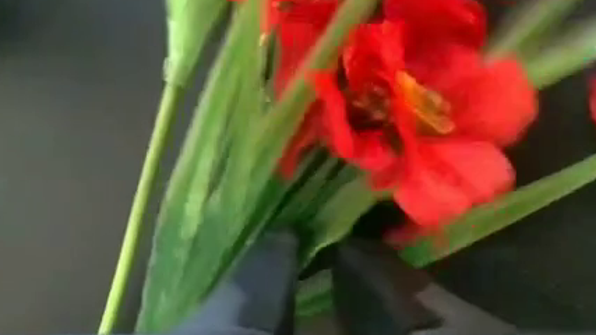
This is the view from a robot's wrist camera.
sensor-to-point at (225, 102) distance - 0.102 meters
dist the point at (528, 62) to the point at (512, 46) - 0.004 meters
the point at (84, 115) distance to camera - 0.169 meters
closest between the point at (133, 235) and the point at (512, 46) - the point at (512, 46)
